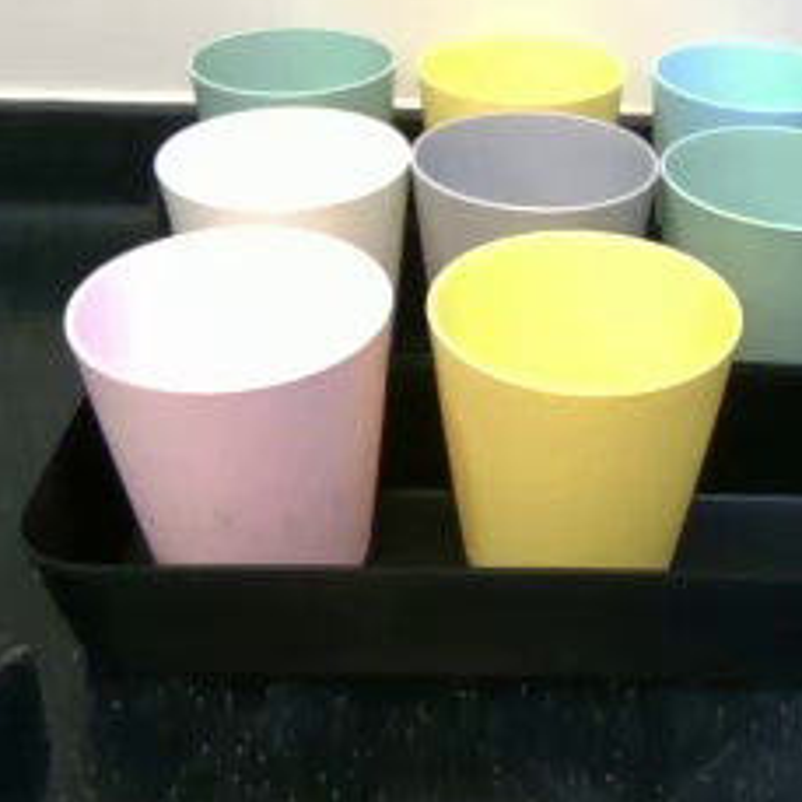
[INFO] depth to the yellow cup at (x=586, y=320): 0.302 meters
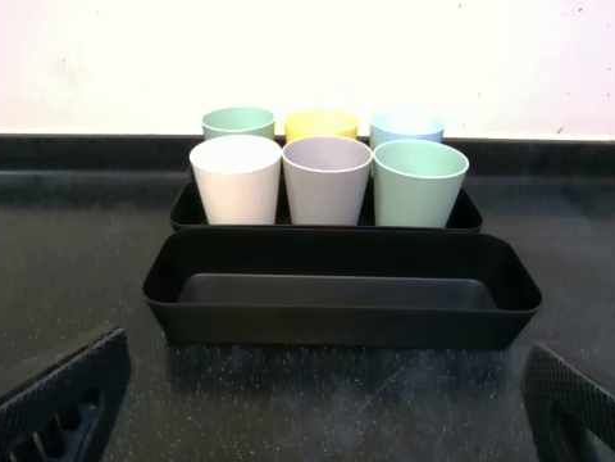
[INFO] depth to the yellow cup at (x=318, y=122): 0.441 meters
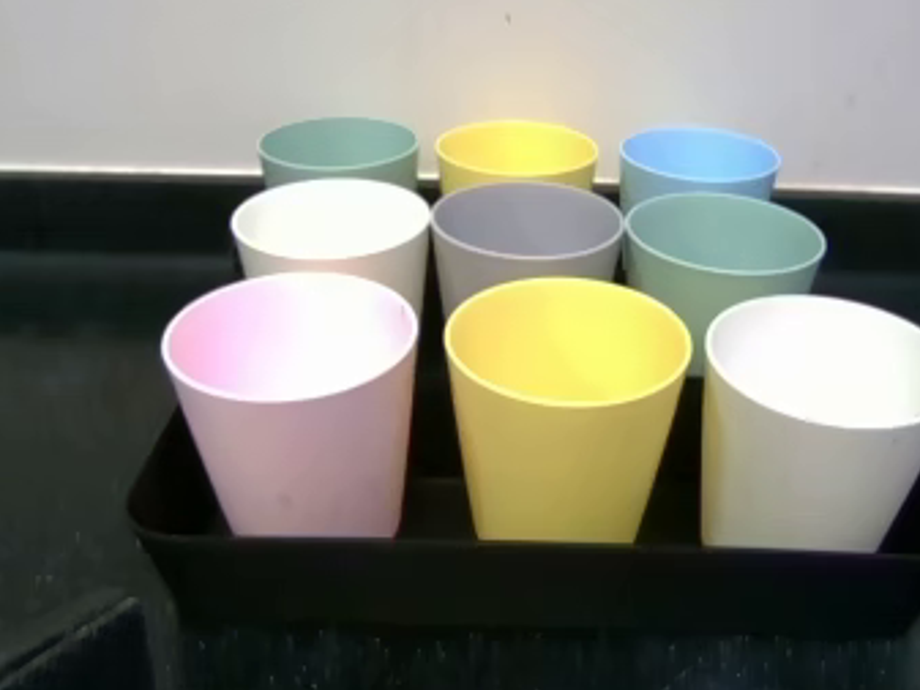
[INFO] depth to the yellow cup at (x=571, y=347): 0.301 meters
